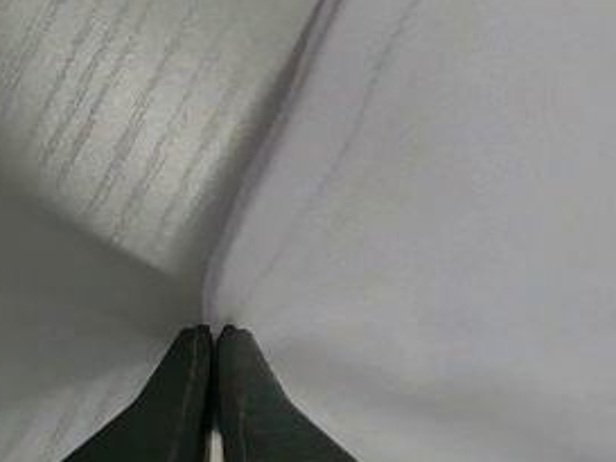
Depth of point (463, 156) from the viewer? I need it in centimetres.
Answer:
16.5
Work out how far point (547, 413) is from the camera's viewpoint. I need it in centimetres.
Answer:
19.4
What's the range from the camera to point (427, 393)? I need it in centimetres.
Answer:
17.8
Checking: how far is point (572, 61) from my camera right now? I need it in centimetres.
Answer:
16.9
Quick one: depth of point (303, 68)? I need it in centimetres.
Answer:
14.5
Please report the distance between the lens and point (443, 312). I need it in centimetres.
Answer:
17.4
